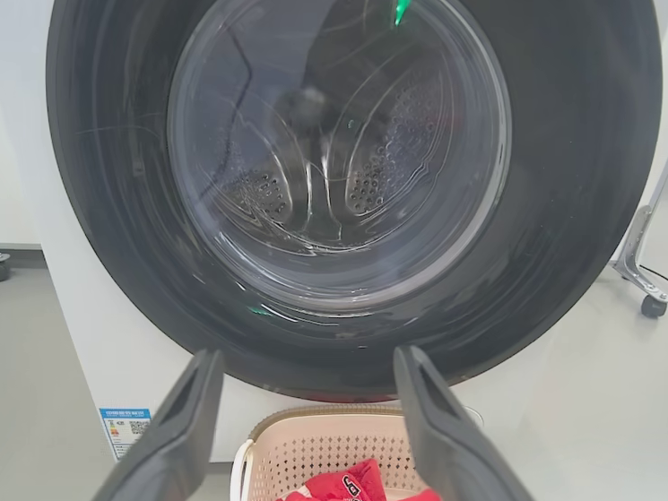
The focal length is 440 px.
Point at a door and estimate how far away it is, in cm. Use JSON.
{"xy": [571, 148], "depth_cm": 34.1}
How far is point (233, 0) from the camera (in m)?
0.340
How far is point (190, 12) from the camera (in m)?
0.337
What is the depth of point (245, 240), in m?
0.459
